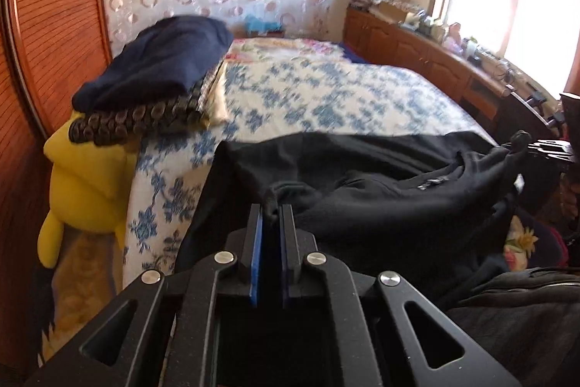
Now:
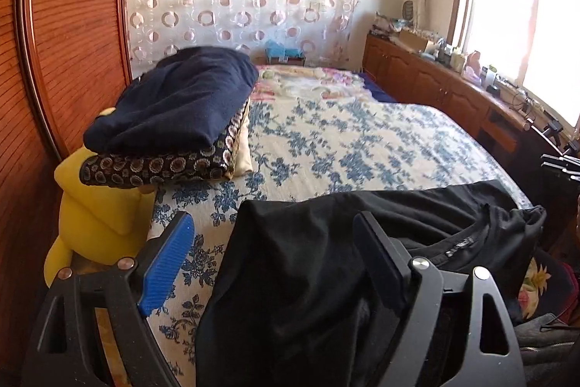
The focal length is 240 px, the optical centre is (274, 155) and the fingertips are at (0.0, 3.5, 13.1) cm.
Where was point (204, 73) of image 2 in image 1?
[181, 37]
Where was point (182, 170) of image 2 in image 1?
[162, 116]
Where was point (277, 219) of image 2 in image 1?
[249, 154]
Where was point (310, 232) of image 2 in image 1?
[281, 163]
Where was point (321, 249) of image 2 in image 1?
[291, 176]
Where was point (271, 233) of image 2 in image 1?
[244, 164]
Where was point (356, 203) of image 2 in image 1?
[323, 139]
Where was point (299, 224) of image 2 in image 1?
[270, 158]
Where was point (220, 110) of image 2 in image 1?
[196, 63]
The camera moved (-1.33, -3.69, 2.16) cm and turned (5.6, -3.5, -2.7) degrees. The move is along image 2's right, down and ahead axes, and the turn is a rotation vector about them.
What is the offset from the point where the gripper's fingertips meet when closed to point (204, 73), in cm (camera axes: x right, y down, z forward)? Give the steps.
Same point in image 1: (181, 37)
Lens distortion: too large to triangulate
Depth by eye ≈ 29.0 cm
Right of the camera ≈ -9.1 cm
Down from the camera ≈ -10.6 cm
Offset = (right, down, depth) - fingertips = (-9.1, -10.6, 29.0) - (0.0, 3.5, 13.1) = (-9.1, -14.1, 15.9) cm
Would closing now pinch that exact spot? no
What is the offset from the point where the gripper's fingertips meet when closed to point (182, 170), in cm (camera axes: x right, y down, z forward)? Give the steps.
Same point in image 1: (162, 116)
Lens distortion: too large to triangulate
Depth by eye ≈ 20.9 cm
Right of the camera ≈ -8.4 cm
Down from the camera ≈ 1.4 cm
Offset = (right, down, depth) - fingertips = (-8.4, 1.4, 20.9) - (0.0, 3.5, 13.1) = (-8.4, -2.1, 7.8) cm
Would closing now pinch that exact spot? no
